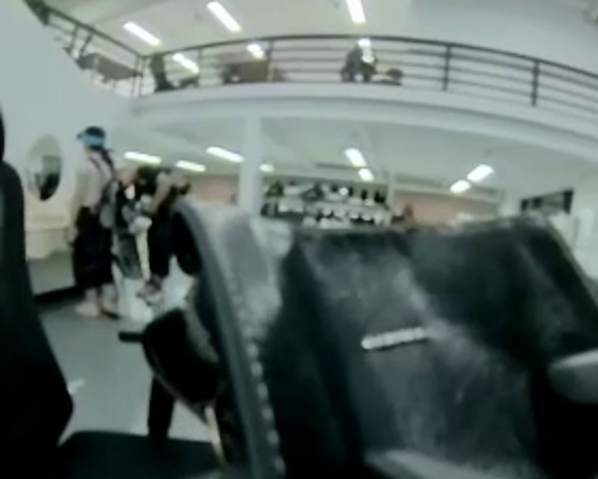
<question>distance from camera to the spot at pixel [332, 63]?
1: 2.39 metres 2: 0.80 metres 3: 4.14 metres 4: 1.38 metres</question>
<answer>3</answer>
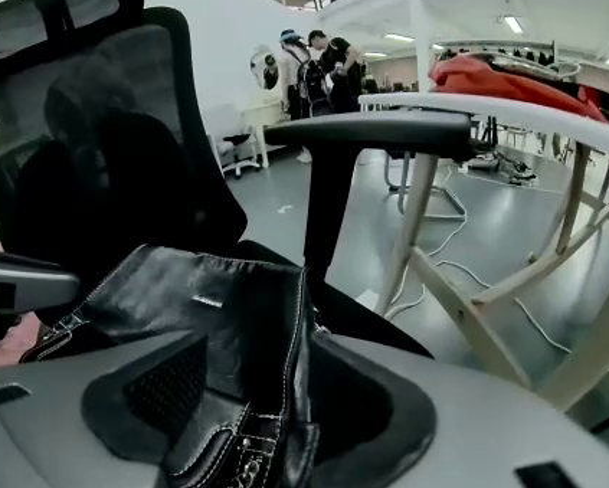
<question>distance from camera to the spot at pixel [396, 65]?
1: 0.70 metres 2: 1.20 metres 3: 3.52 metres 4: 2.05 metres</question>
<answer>3</answer>
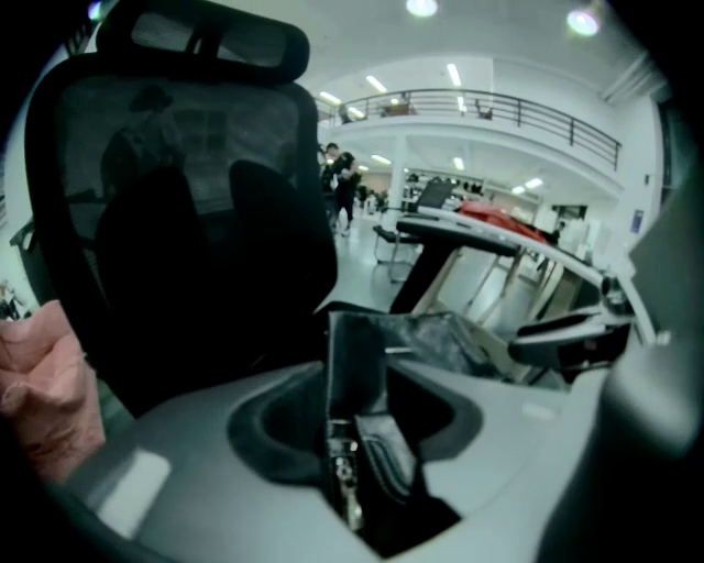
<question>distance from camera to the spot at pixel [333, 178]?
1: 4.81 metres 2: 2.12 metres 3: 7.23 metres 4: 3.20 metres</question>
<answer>2</answer>
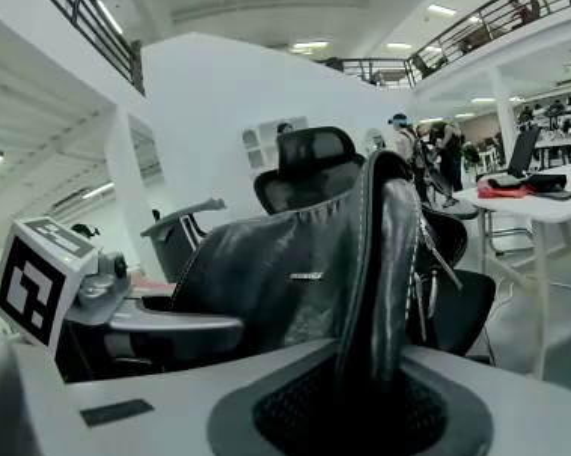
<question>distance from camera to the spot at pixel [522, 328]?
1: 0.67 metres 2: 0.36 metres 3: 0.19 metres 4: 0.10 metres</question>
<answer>1</answer>
